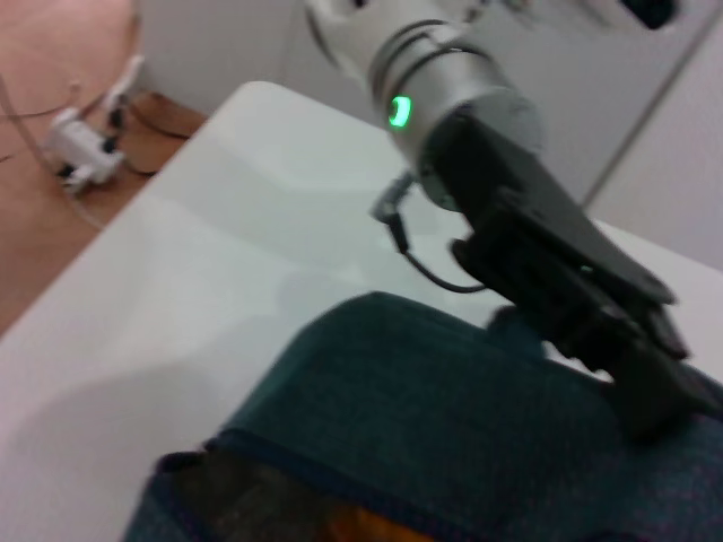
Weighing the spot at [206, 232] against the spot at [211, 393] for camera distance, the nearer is the spot at [211, 393].
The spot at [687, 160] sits 105.5 centimetres from the camera.
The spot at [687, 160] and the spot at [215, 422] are 90.4 centimetres apart.
